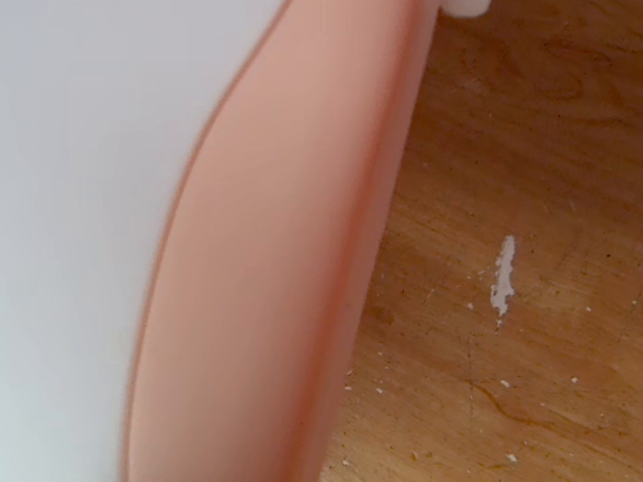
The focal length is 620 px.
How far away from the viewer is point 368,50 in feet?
0.307

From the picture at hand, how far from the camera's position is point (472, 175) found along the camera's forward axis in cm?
25.0

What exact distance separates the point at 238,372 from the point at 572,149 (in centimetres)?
19.5

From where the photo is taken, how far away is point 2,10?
0.309ft

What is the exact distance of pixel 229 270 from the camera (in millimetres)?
92

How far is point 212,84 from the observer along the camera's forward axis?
92mm

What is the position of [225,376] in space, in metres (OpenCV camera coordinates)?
(-0.015, 0.020, 0.093)

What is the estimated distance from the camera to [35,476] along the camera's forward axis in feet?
0.305

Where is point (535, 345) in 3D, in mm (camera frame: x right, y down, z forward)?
(81, 39, 246)

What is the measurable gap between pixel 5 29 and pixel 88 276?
0.123ft

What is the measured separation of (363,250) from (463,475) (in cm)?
17.3

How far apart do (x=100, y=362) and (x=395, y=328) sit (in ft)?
0.554

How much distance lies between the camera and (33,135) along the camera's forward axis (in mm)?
93

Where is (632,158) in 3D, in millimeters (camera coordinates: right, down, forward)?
(114, -27, 248)

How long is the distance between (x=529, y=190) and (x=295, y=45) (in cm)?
17.7

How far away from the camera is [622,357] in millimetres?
244

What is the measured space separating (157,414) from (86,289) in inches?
0.84

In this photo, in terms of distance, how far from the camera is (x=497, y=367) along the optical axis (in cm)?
24.6
